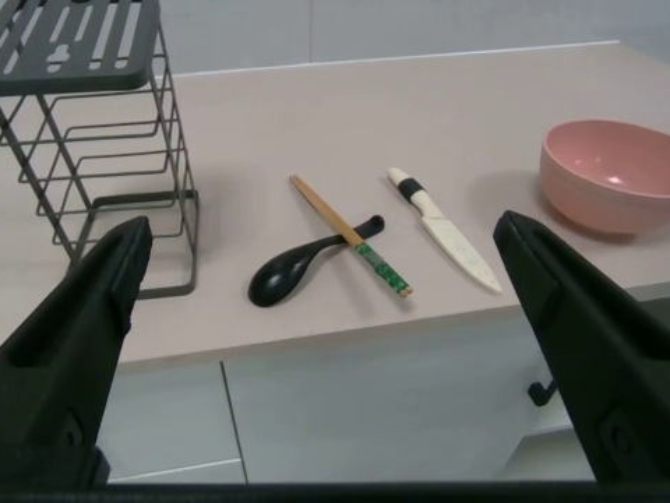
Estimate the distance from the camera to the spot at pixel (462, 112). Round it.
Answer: 27 inches
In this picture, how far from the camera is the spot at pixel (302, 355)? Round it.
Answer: 16 inches
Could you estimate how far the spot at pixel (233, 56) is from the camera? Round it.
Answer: 31 inches
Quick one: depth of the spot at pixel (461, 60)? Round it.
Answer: 34 inches
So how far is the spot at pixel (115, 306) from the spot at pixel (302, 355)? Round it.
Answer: 12 inches
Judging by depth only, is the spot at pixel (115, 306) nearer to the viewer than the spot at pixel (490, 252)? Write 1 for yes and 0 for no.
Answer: 1
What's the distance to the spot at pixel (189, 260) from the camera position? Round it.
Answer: 17 inches
